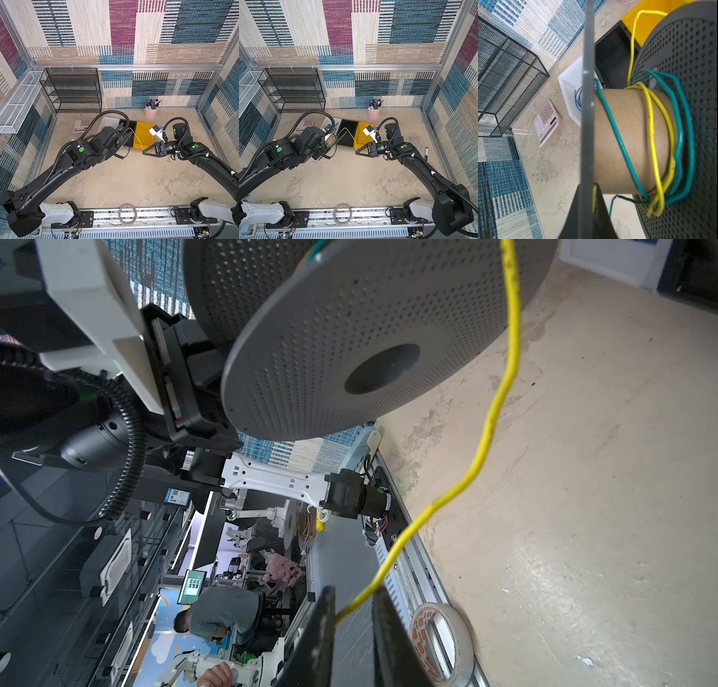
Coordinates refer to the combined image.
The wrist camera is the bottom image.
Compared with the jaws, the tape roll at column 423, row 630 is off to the right.
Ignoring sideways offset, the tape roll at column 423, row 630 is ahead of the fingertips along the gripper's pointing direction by 167 millimeters.
